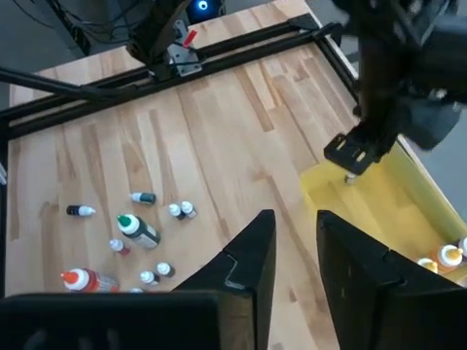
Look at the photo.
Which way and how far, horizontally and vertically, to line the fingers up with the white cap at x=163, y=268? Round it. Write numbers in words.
eighteen centimetres left, twenty-six centimetres down
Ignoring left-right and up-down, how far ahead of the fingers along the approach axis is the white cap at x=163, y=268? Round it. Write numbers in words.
thirty-two centimetres
